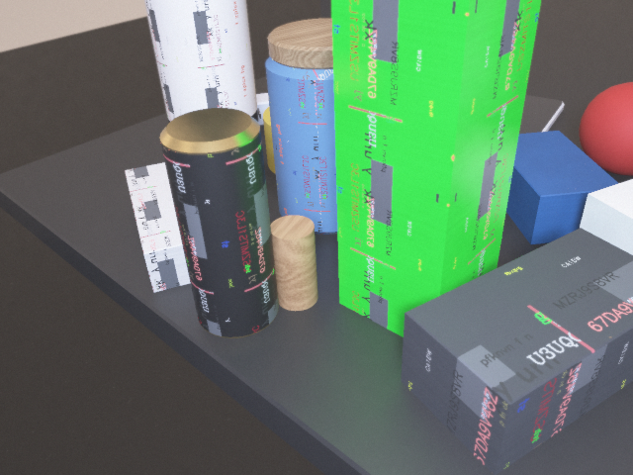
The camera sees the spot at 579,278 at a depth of 31.4 cm.
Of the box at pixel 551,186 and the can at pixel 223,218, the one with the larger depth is the box.
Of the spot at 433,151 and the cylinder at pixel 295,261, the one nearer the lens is the spot at 433,151.
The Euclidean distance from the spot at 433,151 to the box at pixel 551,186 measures 18.0 cm.
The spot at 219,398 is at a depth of 151.9 cm.
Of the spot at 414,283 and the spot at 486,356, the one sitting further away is the spot at 414,283.
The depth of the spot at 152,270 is 39.3 cm.
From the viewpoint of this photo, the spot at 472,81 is 25.8 cm away.
